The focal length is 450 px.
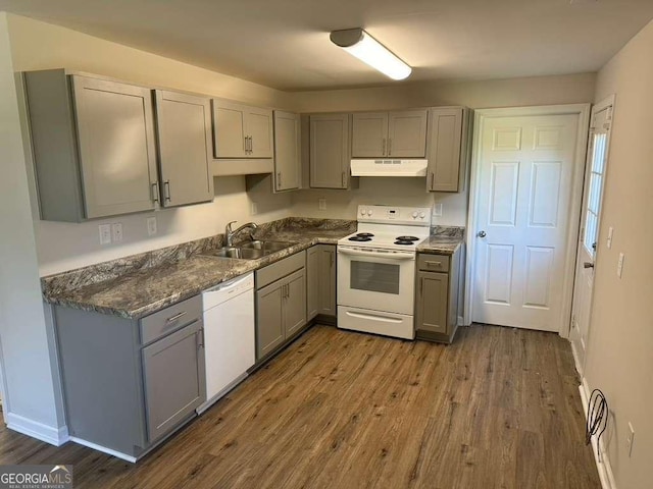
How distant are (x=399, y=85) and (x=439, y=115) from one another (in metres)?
0.60

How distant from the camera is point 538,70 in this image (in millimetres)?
3678

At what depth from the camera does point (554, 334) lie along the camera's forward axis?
424cm

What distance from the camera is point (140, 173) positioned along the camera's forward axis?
2.61 meters

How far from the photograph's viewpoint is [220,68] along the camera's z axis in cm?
354

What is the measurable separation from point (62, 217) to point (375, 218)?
299cm

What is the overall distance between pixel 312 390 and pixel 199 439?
88cm

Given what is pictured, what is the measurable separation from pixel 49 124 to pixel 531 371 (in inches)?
143

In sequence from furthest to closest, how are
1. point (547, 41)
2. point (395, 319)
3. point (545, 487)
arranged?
point (395, 319) > point (547, 41) > point (545, 487)

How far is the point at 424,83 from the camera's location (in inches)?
167

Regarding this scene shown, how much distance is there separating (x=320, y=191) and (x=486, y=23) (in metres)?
2.79

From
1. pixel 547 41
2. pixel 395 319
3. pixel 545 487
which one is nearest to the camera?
pixel 545 487

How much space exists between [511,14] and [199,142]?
2010mm

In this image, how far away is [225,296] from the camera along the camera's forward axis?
119 inches

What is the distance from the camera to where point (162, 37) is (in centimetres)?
262

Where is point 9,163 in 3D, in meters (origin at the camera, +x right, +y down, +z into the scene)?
(-1.68, -0.43, 2.39)

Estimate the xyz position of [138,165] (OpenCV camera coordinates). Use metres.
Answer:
(-1.08, -0.46, 2.59)

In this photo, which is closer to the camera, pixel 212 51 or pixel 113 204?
pixel 113 204

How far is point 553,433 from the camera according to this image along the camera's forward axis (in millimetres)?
2736

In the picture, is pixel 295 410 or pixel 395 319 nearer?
pixel 295 410

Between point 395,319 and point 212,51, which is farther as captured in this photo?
point 395,319

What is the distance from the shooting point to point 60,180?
2316mm

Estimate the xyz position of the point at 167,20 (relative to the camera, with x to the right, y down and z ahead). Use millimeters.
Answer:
(-810, -1143, 2297)
